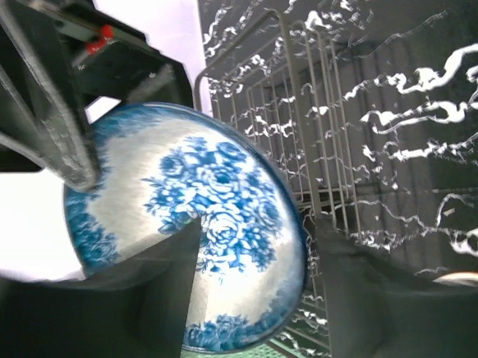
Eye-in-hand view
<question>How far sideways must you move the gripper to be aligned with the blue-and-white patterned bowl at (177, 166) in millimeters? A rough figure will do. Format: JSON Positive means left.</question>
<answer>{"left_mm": 42}</answer>
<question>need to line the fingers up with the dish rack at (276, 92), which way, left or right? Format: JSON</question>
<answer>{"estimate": "right"}</answer>
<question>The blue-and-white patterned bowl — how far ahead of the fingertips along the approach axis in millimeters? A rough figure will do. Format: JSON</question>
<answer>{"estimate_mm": 27}</answer>
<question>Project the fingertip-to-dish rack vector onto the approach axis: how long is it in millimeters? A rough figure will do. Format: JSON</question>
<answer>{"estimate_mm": 376}</answer>
